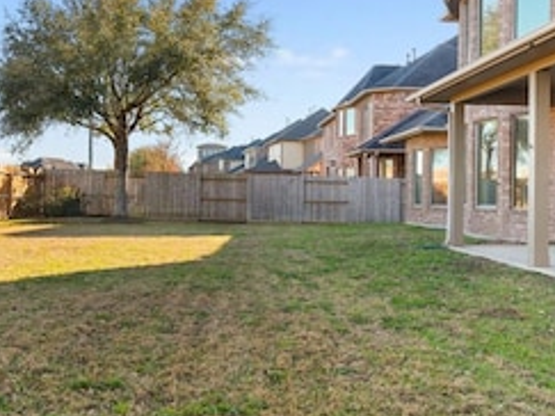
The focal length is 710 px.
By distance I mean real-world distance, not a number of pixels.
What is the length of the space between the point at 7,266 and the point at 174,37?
13.4 metres

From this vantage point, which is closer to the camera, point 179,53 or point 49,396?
point 49,396

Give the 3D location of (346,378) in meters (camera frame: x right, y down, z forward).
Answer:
(0.41, 1.03, 4.38)

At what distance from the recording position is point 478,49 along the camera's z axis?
1535cm

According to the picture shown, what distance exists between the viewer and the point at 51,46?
2160 cm

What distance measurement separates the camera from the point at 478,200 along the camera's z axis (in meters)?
16.3

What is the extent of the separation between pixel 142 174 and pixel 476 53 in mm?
13104

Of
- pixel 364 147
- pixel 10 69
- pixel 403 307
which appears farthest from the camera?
pixel 364 147

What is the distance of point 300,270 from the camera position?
9936mm

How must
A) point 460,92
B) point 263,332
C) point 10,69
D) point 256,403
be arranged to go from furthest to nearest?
point 10,69, point 460,92, point 263,332, point 256,403

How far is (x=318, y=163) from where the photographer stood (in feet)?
141

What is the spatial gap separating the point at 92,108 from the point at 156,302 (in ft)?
55.4

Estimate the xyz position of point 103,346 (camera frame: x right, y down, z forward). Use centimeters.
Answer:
(-129, 101, 519)

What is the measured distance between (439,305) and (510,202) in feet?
28.5

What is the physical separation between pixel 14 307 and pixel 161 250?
6330mm

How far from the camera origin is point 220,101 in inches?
924

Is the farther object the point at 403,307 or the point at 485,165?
the point at 485,165

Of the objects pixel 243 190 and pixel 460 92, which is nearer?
pixel 460 92

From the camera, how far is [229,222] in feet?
78.7

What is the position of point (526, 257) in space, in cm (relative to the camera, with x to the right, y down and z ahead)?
(380, 73, 1107)

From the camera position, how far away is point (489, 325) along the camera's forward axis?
5.97 meters

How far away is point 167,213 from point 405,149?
848 centimetres

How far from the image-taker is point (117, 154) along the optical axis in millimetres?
23732
